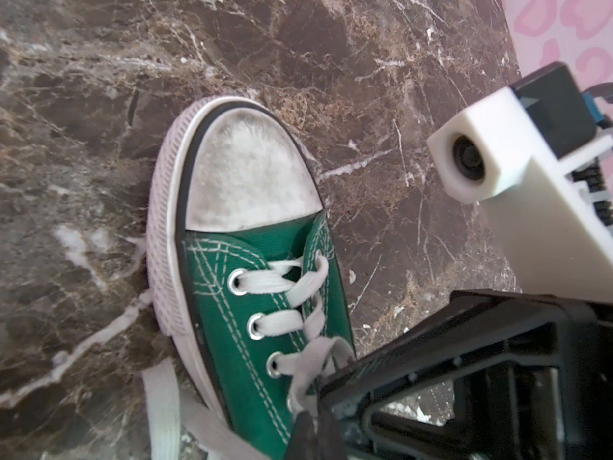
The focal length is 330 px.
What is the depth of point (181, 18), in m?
0.171
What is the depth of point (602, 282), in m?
0.109
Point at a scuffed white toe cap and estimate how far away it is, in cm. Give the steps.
Pixel: (251, 189)
Endpoints: (230, 109), (256, 227)
Apparent size = sqrt((256 - 230)^2 + (227 - 109)^2) = 121 px
True size ≈ 4.5 cm
Depth = focal length * true size / apparent size = 330 * 4.5 / 121 = 12.3 cm
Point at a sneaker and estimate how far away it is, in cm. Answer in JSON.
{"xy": [244, 275], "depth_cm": 12.4}
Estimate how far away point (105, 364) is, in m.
0.127
